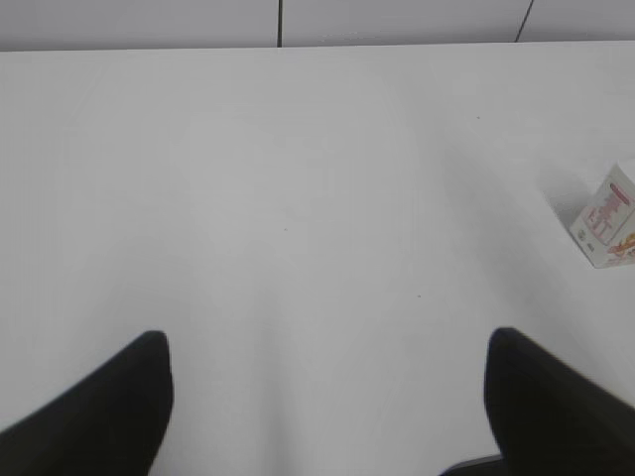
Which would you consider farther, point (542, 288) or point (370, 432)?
point (542, 288)

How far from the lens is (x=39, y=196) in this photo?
0.480 meters

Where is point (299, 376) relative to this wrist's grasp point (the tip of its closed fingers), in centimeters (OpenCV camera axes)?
(-1.7, 8.3, 25.5)

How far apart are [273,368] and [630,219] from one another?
328 mm

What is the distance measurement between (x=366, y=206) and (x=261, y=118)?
18.2 cm

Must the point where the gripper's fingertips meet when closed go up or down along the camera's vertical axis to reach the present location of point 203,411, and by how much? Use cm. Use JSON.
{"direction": "down", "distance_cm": 10.1}

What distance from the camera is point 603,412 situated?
0.081 metres

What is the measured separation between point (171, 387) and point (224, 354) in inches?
10.69

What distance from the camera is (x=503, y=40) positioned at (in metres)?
0.759

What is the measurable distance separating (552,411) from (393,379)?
0.991ft

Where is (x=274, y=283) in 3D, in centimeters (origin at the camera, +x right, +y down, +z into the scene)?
(-3.8, 5.4, 43.0)

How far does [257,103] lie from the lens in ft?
1.983

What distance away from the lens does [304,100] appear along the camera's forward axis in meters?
0.615

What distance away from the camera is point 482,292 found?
438 millimetres

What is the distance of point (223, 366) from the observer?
376mm

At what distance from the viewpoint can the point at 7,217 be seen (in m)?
0.460

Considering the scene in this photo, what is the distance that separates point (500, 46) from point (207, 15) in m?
0.430

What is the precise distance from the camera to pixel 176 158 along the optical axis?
0.529 m

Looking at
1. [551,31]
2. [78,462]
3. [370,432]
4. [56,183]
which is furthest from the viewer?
[551,31]

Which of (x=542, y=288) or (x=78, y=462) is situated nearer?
(x=78, y=462)

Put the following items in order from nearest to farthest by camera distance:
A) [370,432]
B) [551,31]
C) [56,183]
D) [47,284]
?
[370,432], [47,284], [56,183], [551,31]

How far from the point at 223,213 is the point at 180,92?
0.214 metres

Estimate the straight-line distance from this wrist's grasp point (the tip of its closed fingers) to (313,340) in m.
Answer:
0.282

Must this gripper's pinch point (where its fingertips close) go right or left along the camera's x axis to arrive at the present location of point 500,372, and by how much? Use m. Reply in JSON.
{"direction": "right", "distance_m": 0.038}

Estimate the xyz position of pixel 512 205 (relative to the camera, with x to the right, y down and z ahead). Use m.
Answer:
(0.204, -0.017, 0.515)

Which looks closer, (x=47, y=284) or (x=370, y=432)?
(x=370, y=432)

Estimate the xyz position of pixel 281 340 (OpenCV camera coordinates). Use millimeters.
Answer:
(-29, 96, 394)
